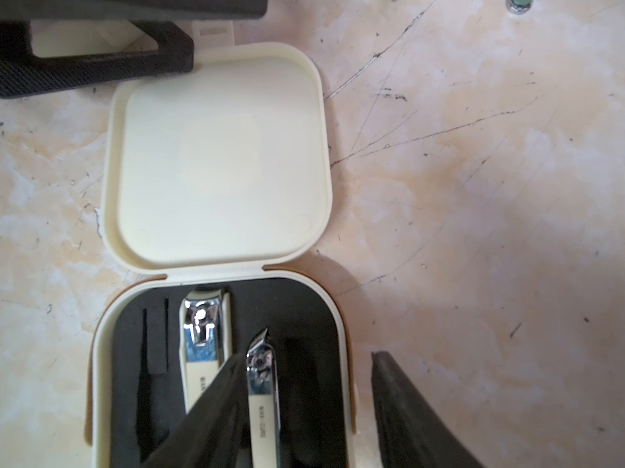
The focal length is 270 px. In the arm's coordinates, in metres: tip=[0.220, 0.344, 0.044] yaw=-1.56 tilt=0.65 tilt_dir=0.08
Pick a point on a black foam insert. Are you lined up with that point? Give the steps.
Black foam insert: pixel (277, 303)
Where the gripper would land if it went straight down: (307, 357)
Gap right in the picture ≈ -0.013 m
Gap up in the picture ≈ 0.022 m
Picture right, in the arm's axes = (cos(yaw), sin(yaw)) = (cos(-1.56), sin(-1.56)) = (0.011, -1.000)
Picture up, in the arm's axes = (-sin(yaw), cos(yaw)) = (1.000, 0.011)
Move = gap right * picture right + gap up * picture up = -0.013 * (0.011, -1.000) + 0.022 * (1.000, 0.011) = (0.022, 0.013) m
New position = tip + move = (0.220, 0.344) + (0.022, 0.013) = (0.242, 0.357) m
Distance to move = sqrt(0.022^2 + 0.013^2) = 0.026 m
Lined up (within 0.02 m)? 0.026 >= 0.02, so no
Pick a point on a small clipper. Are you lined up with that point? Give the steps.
Small clipper: pixel (262, 357)
Where the gripper would land if it went straight down: (307, 357)
Gap right in the picture ≈ -0.019 m
Gap up in the picture ≈ 0.001 m
Picture right, in the arm's axes = (cos(yaw), sin(yaw)) = (cos(-1.56), sin(-1.56)) = (0.011, -1.000)
Picture up, in the arm's axes = (-sin(yaw), cos(yaw)) = (1.000, 0.011)
Move = gap right * picture right + gap up * picture up = -0.019 * (0.011, -1.000) + 0.001 * (1.000, 0.011) = (0.001, 0.019) m
New position = tip + move = (0.220, 0.344) + (0.001, 0.019) = (0.221, 0.363) m
Distance to move = sqrt(0.001^2 + 0.019^2) = 0.019 m
Lined up (within 0.02 m)? 0.019 < 0.02, so yes
